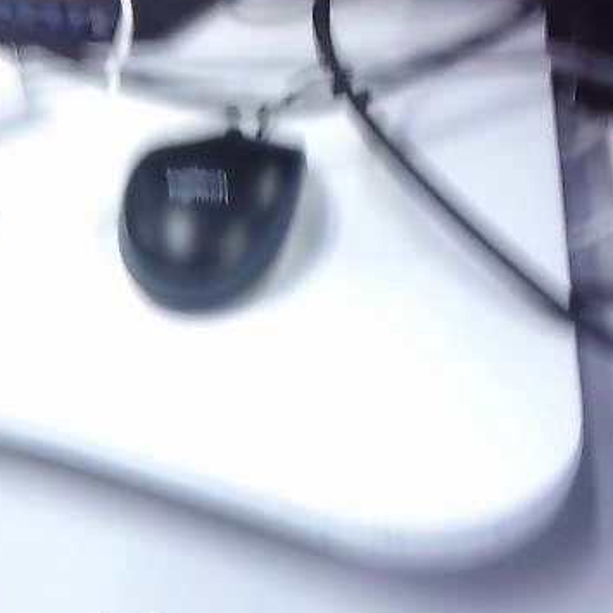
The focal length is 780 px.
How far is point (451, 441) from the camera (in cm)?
20.7
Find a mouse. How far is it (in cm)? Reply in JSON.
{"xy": [208, 204], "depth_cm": 25.2}
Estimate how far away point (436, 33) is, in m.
0.449
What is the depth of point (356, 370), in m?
0.229
